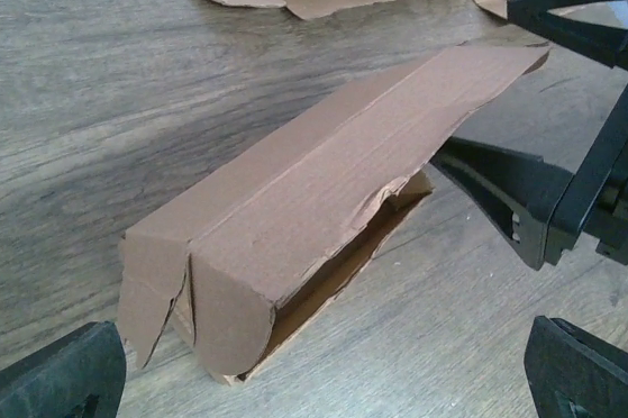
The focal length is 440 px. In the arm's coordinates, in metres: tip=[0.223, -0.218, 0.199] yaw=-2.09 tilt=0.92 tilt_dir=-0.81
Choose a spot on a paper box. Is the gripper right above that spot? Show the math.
Paper box: at (271, 210)
Where the gripper would land: (211, 374)
Gap right in the picture ≈ -0.003 m
Gap up in the picture ≈ 0.047 m
Picture right, in the arm's axes = (cos(yaw), sin(yaw)) = (cos(-2.09), sin(-2.09)) = (-0.496, -0.868)
Picture up, in the arm's axes = (-sin(yaw), cos(yaw)) = (0.868, -0.496)
Move = gap right * picture right + gap up * picture up = -0.003 * (-0.496, -0.868) + 0.047 * (0.868, -0.496) = (0.042, -0.021) m
Target = tip + move = (0.223, -0.218) + (0.042, -0.021) = (0.265, -0.239) m
Distance to move = sqrt(0.042^2 + (-0.021)^2) = 0.047 m
Lined up (within 0.02 m)? 0.047 >= 0.02, so no
